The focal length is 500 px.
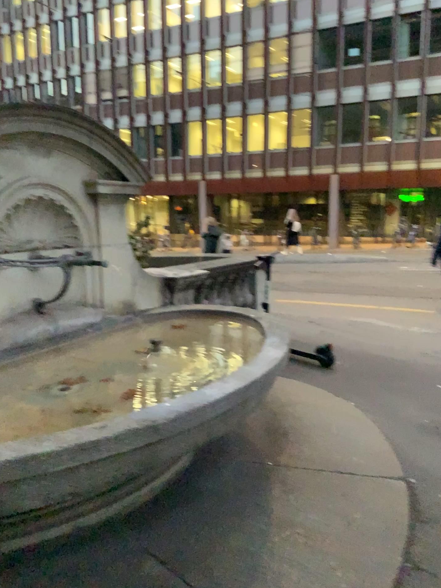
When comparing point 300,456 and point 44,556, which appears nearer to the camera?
point 44,556

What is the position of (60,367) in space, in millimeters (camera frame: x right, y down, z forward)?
(-1084, 500, 3379)

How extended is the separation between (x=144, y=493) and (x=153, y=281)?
1.96 meters

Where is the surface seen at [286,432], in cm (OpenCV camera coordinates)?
(47, 99, 355)

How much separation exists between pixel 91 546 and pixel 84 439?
87cm

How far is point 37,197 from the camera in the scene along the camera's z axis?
123 inches

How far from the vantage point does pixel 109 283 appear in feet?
12.2

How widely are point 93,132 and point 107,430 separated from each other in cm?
215

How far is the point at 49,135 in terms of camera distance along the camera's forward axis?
3.06 metres

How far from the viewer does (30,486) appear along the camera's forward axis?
192 centimetres

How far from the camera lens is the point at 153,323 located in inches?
164

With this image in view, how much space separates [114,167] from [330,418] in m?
2.46

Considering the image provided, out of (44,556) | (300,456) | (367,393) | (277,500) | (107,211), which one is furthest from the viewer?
(367,393)

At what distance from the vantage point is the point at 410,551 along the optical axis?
235 cm

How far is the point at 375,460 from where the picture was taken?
3.16 meters

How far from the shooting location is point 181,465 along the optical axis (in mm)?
3020

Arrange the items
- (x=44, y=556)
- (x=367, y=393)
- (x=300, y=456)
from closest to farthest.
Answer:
(x=44, y=556) → (x=300, y=456) → (x=367, y=393)

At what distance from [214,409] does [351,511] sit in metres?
1.01

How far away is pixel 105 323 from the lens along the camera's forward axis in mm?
3658

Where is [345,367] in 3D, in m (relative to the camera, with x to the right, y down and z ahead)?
(1.24, 0.73, 4.94)

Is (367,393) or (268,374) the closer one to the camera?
(268,374)

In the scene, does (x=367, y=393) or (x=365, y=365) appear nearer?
(x=367, y=393)

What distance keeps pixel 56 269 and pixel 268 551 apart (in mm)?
2149
